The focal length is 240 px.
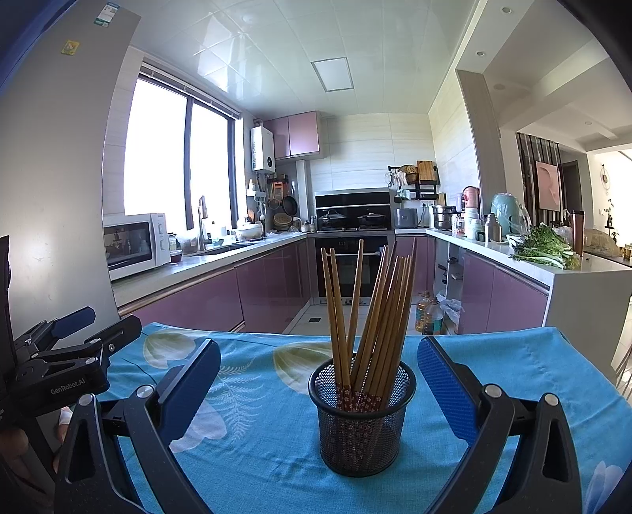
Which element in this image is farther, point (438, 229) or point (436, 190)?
point (436, 190)

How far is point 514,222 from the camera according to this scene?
1.20 meters

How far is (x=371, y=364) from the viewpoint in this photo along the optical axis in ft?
0.67

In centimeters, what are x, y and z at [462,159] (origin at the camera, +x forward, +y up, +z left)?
(168.8, 100.9, -127.9)

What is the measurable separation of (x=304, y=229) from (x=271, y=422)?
2593 mm

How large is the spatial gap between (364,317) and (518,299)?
1.66 meters

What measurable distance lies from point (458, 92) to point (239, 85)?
1932 mm

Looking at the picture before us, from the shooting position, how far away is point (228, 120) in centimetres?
213.0

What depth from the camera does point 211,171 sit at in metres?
2.01

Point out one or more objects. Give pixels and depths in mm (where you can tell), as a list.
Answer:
- blue flowered cloth [268,443]: 214 mm
- black mesh cup [361,415]

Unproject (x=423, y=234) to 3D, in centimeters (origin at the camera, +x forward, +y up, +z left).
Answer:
(220.5, 39.0, -103.9)

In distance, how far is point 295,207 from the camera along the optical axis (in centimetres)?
297.1

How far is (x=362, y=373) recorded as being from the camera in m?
0.20

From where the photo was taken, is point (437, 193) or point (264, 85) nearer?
point (264, 85)

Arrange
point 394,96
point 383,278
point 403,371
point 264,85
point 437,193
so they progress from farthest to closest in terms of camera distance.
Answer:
1. point 437,193
2. point 394,96
3. point 264,85
4. point 383,278
5. point 403,371

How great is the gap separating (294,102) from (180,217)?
5.717ft

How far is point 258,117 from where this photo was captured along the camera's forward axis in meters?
2.46

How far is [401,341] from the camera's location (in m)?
0.20
